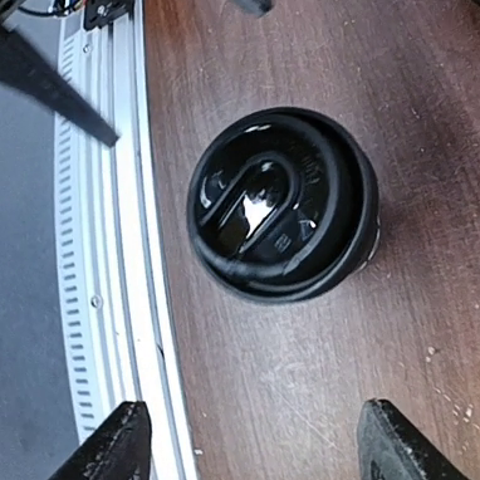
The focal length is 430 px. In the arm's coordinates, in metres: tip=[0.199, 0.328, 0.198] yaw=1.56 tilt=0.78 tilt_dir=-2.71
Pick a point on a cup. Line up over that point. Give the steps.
Cup: pixel (282, 202)
Where the gripper would land: (365, 353)
Gap right in the image ≈ -0.012 m
Gap up in the image ≈ 0.072 m
Image right, in the arm's axes = (cos(yaw), sin(yaw)) = (cos(1.56), sin(1.56)) = (0.011, 1.000)
Image up, in the arm's axes = (-sin(yaw), cos(yaw)) = (-1.000, 0.011)
Move = gap right × image right + gap up × image up = -0.012 × (0.011, 1.000) + 0.072 × (-1.000, 0.011) = (-0.072, -0.011) m
Target = tip + move = (0.199, 0.328) + (-0.072, -0.011) = (0.127, 0.317) m
Distance to move = √((-0.072)² + (-0.011)²) = 0.073 m
Lined up to begin with (within 0.02 m)? 0.073 ≥ 0.02, so no
